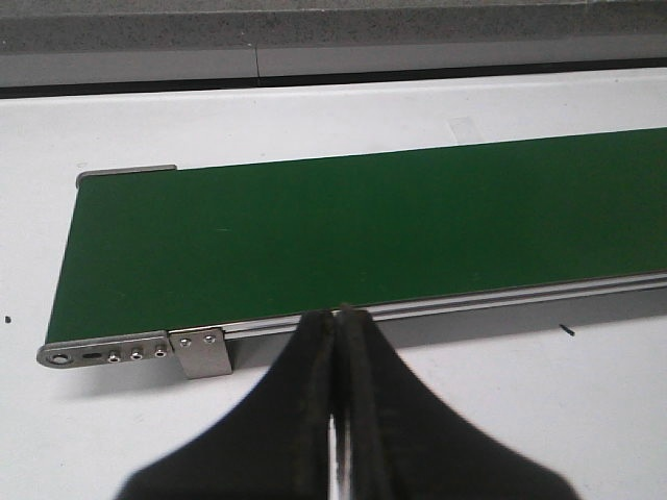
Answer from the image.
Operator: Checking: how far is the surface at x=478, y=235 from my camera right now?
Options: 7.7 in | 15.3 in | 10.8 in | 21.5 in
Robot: 15.3 in
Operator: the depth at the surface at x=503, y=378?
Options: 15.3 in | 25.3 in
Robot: 15.3 in
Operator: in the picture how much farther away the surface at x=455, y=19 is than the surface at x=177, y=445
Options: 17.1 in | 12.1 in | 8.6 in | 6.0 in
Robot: 8.6 in
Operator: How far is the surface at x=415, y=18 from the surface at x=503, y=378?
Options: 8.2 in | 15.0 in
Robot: 15.0 in
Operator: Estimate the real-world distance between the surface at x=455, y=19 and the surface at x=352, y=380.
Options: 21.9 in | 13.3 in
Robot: 21.9 in
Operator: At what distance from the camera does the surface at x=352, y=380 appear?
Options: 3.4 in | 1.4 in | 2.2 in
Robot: 3.4 in
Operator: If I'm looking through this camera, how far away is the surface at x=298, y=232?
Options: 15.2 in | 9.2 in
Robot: 15.2 in
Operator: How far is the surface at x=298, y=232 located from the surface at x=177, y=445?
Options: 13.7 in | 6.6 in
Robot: 6.6 in
